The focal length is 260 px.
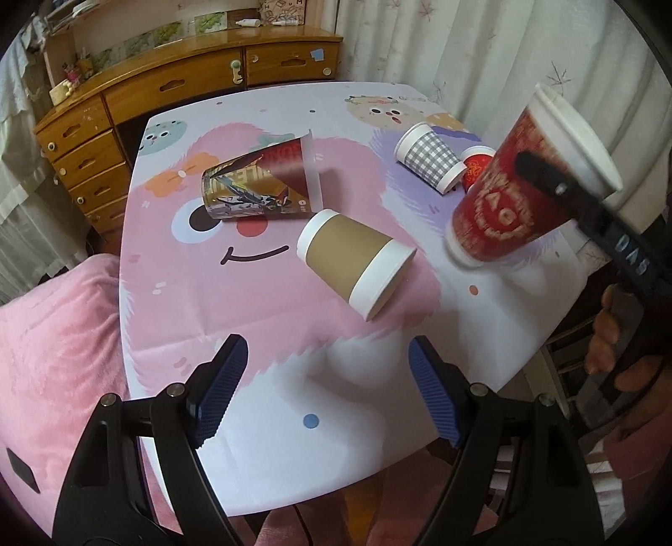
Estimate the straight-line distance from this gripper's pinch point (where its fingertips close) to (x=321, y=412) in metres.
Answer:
0.141

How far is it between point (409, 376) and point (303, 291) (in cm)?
14.7

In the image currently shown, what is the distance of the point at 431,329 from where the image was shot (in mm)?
268

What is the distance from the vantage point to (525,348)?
265 millimetres

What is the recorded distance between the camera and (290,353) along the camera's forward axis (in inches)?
9.84

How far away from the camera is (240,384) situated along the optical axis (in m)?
0.226

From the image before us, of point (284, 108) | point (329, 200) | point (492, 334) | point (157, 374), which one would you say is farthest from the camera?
point (284, 108)

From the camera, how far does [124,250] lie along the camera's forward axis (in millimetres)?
283

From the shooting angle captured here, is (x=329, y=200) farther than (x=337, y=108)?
No

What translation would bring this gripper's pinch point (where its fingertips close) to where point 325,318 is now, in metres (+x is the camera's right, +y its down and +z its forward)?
(-0.004, 0.021, 0.139)

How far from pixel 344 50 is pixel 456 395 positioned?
1.203 m

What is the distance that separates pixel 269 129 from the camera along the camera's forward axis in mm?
438

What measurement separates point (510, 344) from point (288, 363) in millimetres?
280

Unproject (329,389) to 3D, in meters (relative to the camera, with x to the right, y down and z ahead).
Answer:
(0.000, 0.121, 0.232)

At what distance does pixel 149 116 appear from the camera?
727mm

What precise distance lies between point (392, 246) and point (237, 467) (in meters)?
0.263

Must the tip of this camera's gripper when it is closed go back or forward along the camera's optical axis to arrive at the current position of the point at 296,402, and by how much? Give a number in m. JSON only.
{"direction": "forward", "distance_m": 0.095}

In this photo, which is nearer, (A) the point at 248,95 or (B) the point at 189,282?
(B) the point at 189,282

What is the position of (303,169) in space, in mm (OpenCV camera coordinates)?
(-26, -95, 242)

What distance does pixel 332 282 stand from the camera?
23.4cm

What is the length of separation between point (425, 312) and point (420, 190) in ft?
0.663

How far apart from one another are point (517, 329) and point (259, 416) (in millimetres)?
339

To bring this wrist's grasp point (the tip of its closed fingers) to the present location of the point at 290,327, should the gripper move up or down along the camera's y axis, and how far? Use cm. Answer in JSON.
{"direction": "down", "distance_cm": 3.0}

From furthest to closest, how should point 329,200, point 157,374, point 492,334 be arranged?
point 329,200
point 492,334
point 157,374

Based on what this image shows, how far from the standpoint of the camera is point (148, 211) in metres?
0.321

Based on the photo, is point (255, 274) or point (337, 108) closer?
point (255, 274)

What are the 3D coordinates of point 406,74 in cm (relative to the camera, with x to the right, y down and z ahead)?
(25.1, -61.8, 64.1)
